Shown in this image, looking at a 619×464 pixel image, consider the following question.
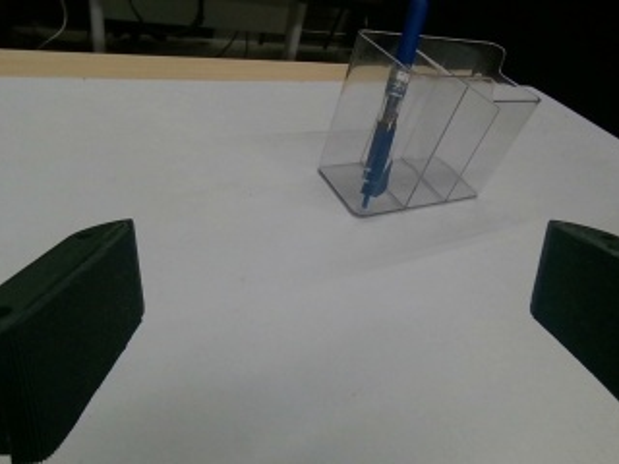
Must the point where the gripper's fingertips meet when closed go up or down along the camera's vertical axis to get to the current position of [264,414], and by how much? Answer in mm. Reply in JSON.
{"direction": "down", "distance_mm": 68}

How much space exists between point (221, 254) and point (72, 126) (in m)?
0.150

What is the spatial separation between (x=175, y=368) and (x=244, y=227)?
0.097 m

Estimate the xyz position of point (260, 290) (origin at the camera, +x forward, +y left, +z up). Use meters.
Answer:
(0.216, 0.025, -0.030)

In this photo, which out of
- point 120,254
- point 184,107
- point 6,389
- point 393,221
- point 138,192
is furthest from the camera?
point 184,107

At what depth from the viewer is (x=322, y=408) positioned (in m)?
0.178

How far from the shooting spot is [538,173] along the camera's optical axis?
404 millimetres

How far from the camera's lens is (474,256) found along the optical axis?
0.283m

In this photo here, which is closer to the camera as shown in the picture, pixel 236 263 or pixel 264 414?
pixel 264 414

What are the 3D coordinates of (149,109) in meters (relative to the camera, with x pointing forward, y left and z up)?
(0.319, 0.122, 0.094)

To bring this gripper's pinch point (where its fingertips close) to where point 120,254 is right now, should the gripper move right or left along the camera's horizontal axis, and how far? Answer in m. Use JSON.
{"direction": "left", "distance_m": 0.047}

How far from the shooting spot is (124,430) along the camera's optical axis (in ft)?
0.502

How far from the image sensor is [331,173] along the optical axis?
0.974ft

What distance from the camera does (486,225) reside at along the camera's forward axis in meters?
0.314

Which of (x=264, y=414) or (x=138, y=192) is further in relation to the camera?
(x=138, y=192)

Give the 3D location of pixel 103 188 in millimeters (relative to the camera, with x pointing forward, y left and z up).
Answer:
(245, 121, 26)

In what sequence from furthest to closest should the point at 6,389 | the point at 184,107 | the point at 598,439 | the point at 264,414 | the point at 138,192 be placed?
the point at 184,107 → the point at 138,192 → the point at 598,439 → the point at 264,414 → the point at 6,389

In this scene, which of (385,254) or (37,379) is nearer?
(37,379)

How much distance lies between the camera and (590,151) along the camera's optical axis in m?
0.484

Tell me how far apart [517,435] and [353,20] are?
243.4cm

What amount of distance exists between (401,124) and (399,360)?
13.0cm

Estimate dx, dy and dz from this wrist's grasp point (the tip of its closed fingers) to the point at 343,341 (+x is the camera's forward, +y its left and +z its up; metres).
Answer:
(0.093, -0.006, -0.047)

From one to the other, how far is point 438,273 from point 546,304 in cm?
16.7

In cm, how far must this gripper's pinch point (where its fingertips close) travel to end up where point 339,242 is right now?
14.7

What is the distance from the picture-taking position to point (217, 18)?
1497 millimetres

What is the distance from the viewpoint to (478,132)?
0.904 feet

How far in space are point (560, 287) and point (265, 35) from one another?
7.343 ft
